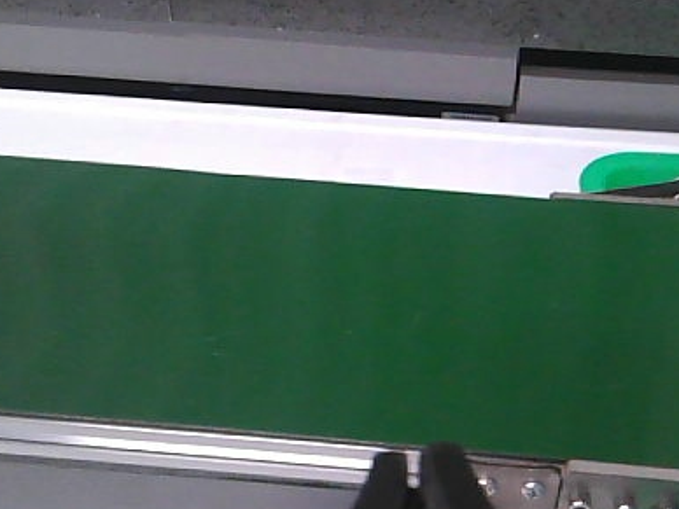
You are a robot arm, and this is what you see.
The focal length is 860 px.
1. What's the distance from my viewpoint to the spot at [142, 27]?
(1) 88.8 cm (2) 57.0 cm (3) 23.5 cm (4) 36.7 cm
(2)
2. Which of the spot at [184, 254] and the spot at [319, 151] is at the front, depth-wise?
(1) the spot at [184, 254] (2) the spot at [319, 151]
(1)
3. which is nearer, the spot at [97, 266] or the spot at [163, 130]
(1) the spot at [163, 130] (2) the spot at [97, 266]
(2)
